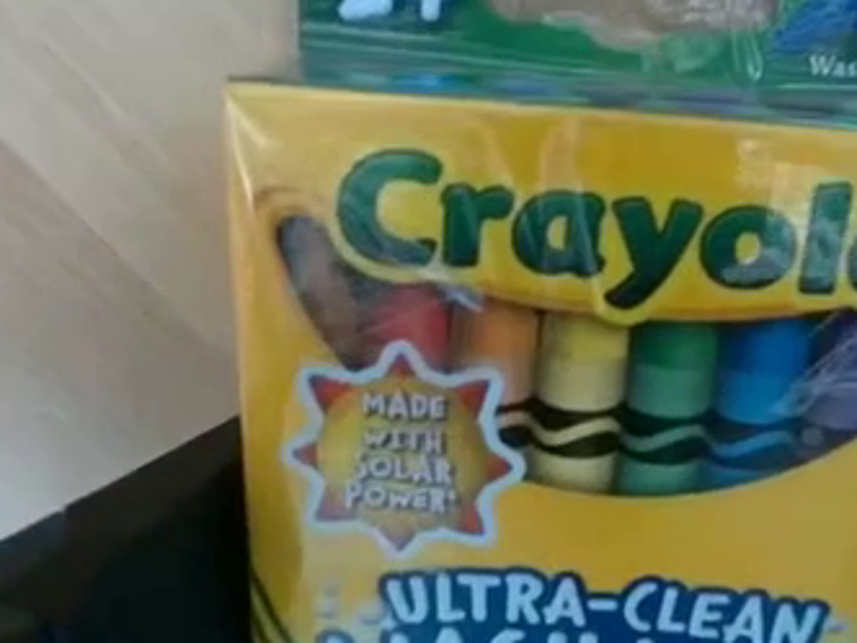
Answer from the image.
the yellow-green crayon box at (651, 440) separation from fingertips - 40 millimetres
